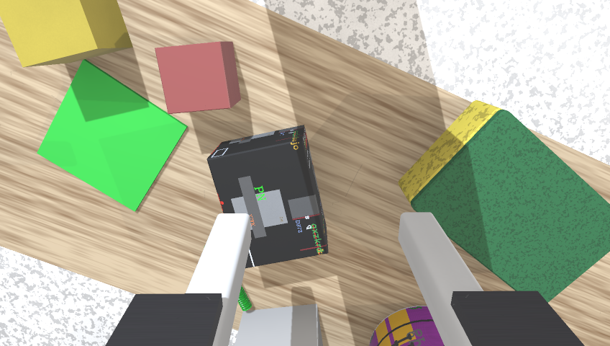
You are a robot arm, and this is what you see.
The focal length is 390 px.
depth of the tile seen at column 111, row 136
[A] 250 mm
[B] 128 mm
A
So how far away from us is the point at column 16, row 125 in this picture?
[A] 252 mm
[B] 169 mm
A
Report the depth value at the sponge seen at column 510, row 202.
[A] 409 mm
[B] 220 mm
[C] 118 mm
B
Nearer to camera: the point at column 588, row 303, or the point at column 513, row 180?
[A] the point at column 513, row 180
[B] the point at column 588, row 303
A
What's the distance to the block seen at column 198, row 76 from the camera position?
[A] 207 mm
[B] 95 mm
A
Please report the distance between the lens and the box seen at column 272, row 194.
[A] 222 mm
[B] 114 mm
A
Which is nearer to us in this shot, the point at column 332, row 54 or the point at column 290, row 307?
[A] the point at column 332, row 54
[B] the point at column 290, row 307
A
